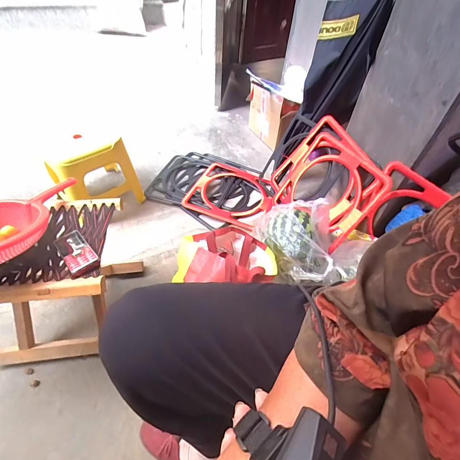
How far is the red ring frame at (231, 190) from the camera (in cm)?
120.3
